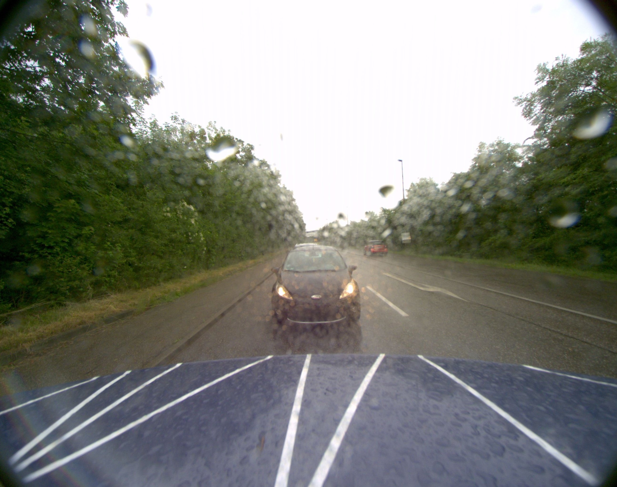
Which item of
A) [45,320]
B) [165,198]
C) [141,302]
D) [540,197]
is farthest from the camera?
[540,197]

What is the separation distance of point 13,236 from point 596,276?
16.8 m

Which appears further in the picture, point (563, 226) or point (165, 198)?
point (563, 226)

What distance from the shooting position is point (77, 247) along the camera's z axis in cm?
501

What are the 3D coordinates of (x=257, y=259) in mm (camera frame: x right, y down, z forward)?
(-4907, 1235, 20286)

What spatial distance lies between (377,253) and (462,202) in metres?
7.20

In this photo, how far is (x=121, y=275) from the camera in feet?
21.2

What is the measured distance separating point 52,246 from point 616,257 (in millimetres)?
15786

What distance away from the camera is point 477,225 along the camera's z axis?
1601 centimetres

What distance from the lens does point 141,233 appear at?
7361mm

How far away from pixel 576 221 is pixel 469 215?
21.8 feet

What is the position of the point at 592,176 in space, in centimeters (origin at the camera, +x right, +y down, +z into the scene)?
(1088, -267, 833)

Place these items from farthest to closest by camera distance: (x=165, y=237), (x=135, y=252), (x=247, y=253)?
(x=247, y=253) > (x=165, y=237) > (x=135, y=252)

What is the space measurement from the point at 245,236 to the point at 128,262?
1129 centimetres

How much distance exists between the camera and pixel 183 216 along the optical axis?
32.7 feet

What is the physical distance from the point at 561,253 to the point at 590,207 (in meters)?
2.86

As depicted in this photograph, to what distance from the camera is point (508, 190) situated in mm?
12045

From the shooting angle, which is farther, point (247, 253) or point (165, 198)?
point (247, 253)

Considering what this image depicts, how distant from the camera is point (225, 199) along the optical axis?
15.6m

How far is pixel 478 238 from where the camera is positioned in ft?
47.1

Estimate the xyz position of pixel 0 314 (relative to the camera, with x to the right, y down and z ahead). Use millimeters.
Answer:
(-5813, 1280, 4068)

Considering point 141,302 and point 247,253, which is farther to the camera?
point 247,253

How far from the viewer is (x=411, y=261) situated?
49.7 feet
